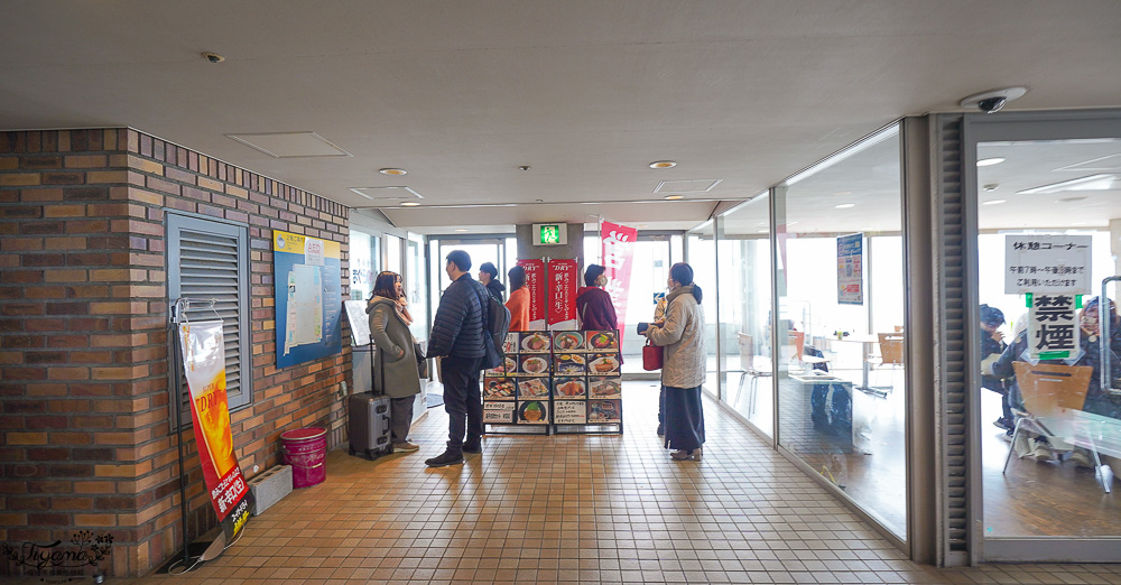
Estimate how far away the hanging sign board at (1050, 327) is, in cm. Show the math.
Opposite edges: (1053, 294), (1053, 360)
Actual span ≈ 35.0 cm
Apparent span = 360 - 294 = 66 px
Focal length ≈ 540 px
Distance = focal length × actual span / apparent span = 540 × 35.0 / 66 = 286.4 cm
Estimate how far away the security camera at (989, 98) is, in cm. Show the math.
Opposite edges: (959, 105), (1027, 90)
Actual span ≈ 33.6 cm
Apparent span = √((1027 - 959)² + (105 - 90)²) = 70 px
Distance = focal length × actual span / apparent span = 540 × 33.6 / 70 = 259.2 cm
